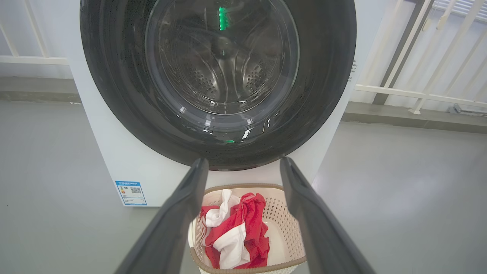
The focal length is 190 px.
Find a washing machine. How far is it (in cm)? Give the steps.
Position in the image: (215, 79)
Endpoints: (82, 103), (346, 103)
Apparent size = 346 − 82 = 264 px
True size ≈ 57.9 cm
Distance = focal length × true size / apparent size = 190 × 57.9 / 264 = 41.7 cm
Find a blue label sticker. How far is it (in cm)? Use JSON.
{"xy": [129, 187], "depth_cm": 52.1}
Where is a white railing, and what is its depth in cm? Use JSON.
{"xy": [423, 95], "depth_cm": 133.5}
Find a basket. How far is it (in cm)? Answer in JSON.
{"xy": [286, 256], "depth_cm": 48.5}
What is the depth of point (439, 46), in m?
1.171
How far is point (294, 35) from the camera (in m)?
0.332
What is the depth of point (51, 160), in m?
0.719
